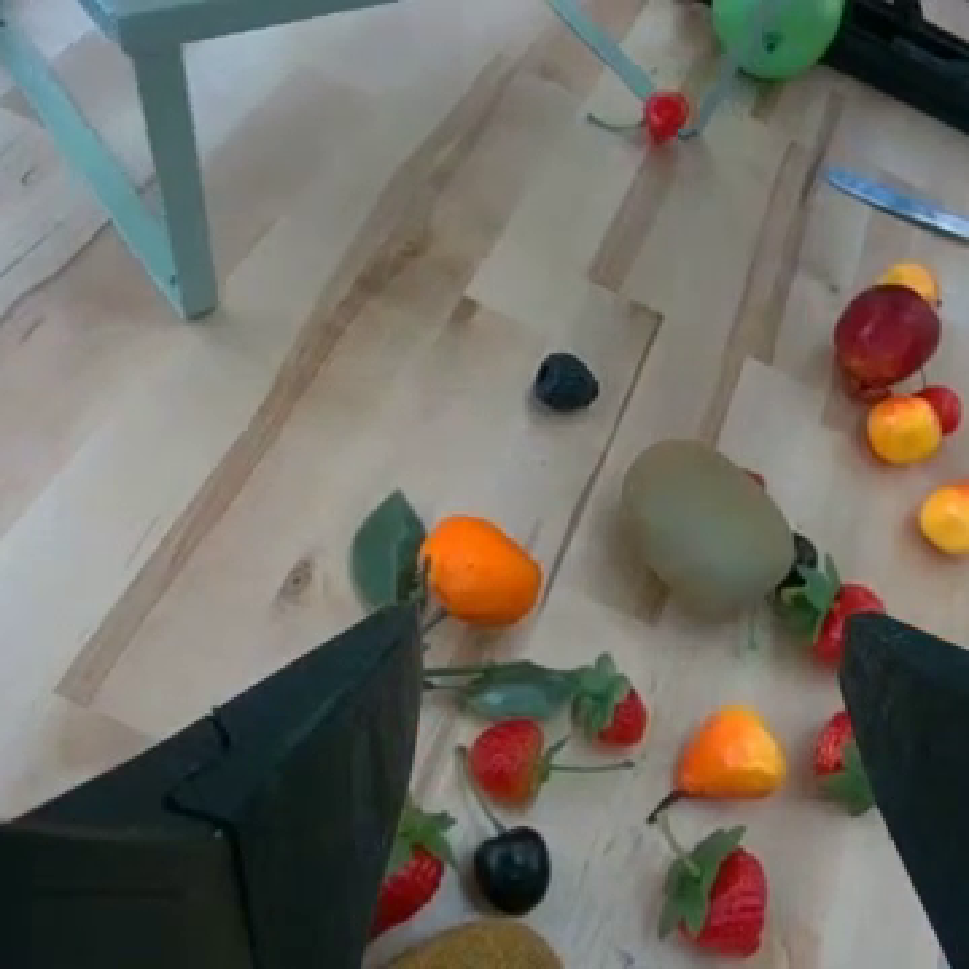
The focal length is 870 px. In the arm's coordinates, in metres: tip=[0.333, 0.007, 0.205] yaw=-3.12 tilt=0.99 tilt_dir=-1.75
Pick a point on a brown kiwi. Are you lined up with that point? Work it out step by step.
Brown kiwi: pixel (709, 520)
Spot straight below the gripper: (415, 899)
Gap right in the picture ≈ 0.092 m
Gap up in the picture ≈ 0.128 m
Picture right, in the arm's axes = (cos(yaw), sin(yaw)) = (cos(-3.12), sin(-3.12)) = (-1.000, -0.022)
Picture up, in the arm's axes = (-sin(yaw), cos(yaw)) = (0.022, -1.000)
Move = gap right * picture right + gap up * picture up = 0.092 * (-1.000, -0.022) + 0.128 * (0.022, -1.000) = (-0.089, -0.130) m
Goal = tip + move = (0.333, 0.007) + (-0.089, -0.130) = (0.244, -0.123) m
Distance to move = sqrt((-0.089)^2 + (-0.130)^2) = 0.158 m
Lined up (within 0.02 m)? 0.158 >= 0.02, so no
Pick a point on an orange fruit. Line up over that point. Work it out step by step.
Orange fruit: pixel (483, 569)
Spot straight below the gripper: (415, 899)
Gap right in the picture ≈ 0.009 m
Gap up in the picture ≈ 0.097 m
Picture right, in the arm's axes = (cos(yaw), sin(yaw)) = (cos(-3.12), sin(-3.12)) = (-1.000, -0.022)
Picture up, in the arm's axes = (-sin(yaw), cos(yaw)) = (0.022, -1.000)
Move = gap right * picture right + gap up * picture up = 0.009 * (-1.000, -0.022) + 0.097 * (0.022, -1.000) = (-0.007, -0.097) m
Goal = tip + move = (0.333, 0.007) + (-0.007, -0.097) = (0.326, -0.090) m
Distance to move = sqrt((-0.007)^2 + (-0.097)^2) = 0.097 m
Lined up before moving (within 0.02 m)? 0.097 >= 0.02, so no
